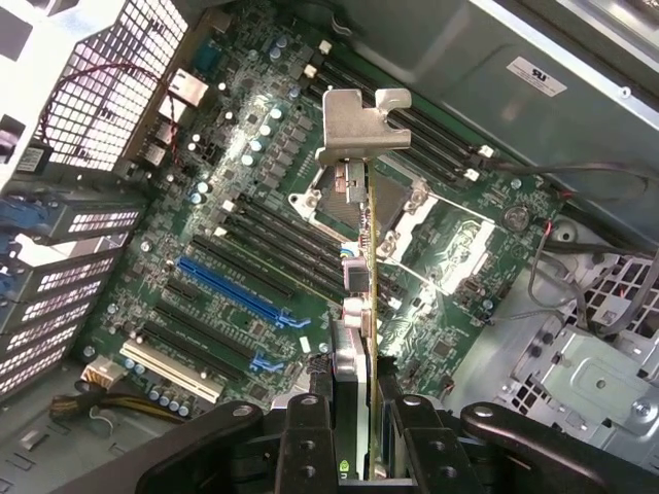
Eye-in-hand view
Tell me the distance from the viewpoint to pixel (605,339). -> 28.0 centimeters
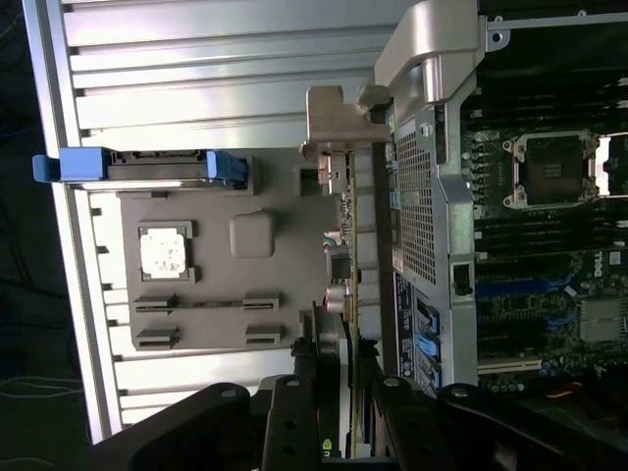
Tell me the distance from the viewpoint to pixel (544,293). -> 39.8 centimeters
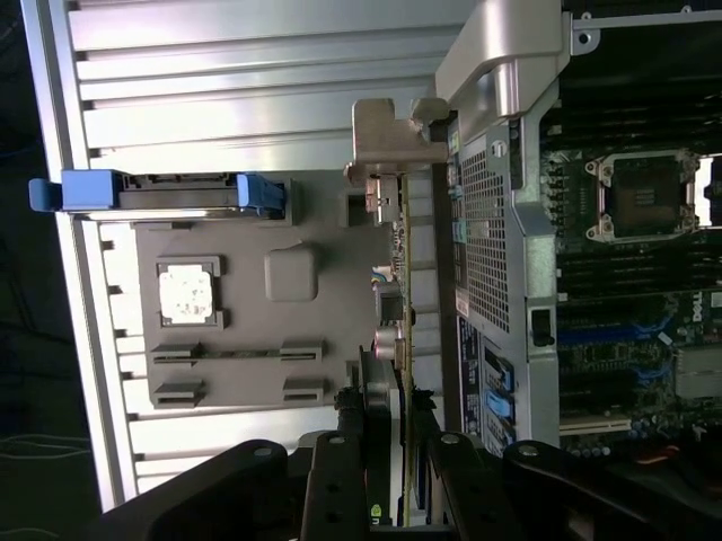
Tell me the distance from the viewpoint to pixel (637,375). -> 39.3 centimeters
